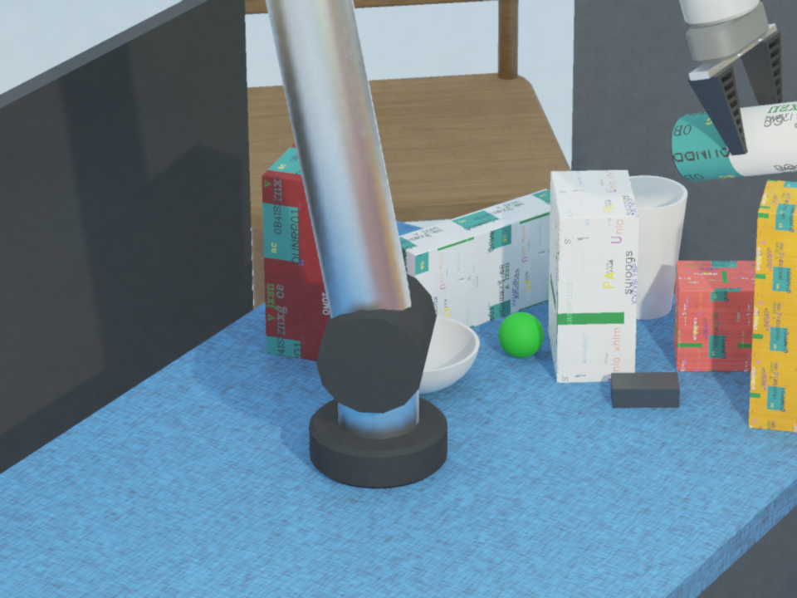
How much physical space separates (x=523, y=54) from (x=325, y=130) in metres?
3.380

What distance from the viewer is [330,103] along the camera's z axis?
8.627 feet

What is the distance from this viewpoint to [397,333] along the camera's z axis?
2693 millimetres

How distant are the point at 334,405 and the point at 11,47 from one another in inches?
131.40

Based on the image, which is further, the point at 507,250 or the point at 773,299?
the point at 507,250

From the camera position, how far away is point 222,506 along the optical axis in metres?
2.727

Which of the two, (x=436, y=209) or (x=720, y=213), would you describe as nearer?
(x=720, y=213)

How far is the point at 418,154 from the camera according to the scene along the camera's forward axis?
4447 millimetres

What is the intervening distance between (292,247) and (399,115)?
1.663 meters

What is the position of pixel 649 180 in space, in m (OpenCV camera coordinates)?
(0.224, -0.106, 3.030)

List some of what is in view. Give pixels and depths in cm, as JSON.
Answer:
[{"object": "box", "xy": [592, 275], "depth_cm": 287.2}]

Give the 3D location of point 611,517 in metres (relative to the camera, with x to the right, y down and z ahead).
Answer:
(0.170, 0.174, 2.707)

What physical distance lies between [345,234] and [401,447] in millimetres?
187

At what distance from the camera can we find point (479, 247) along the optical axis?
9.790 feet

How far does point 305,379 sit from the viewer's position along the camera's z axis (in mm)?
2925

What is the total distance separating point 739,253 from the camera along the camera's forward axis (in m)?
3.460

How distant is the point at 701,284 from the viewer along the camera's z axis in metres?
2.910

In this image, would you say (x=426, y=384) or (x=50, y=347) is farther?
(x=50, y=347)
